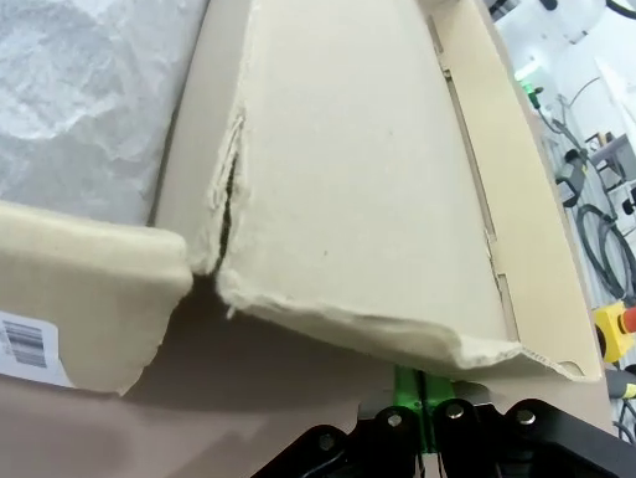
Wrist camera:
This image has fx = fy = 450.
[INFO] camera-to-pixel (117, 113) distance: 11 centimetres
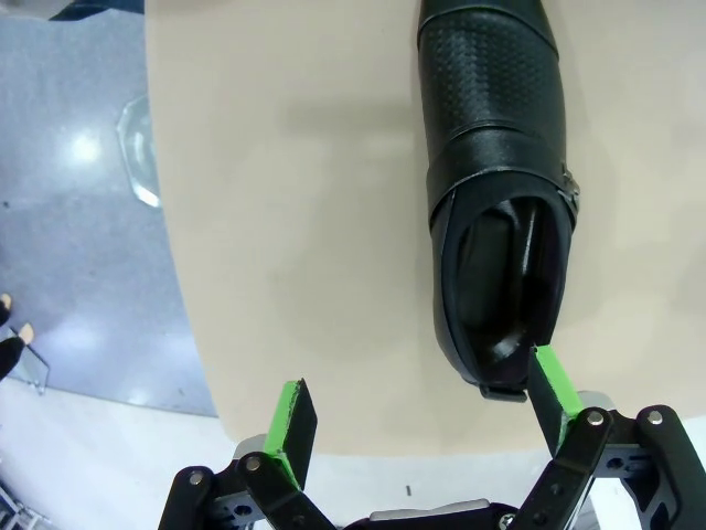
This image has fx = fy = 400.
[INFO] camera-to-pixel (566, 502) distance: 7 centimetres
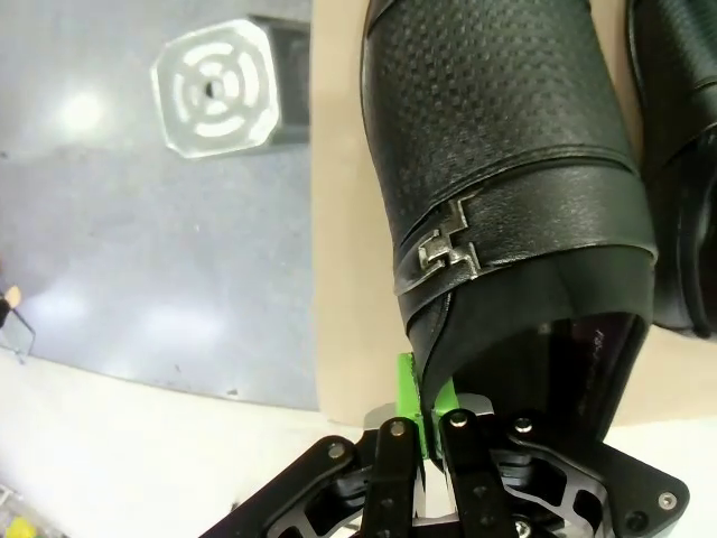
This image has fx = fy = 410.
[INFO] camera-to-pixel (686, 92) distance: 14 centimetres
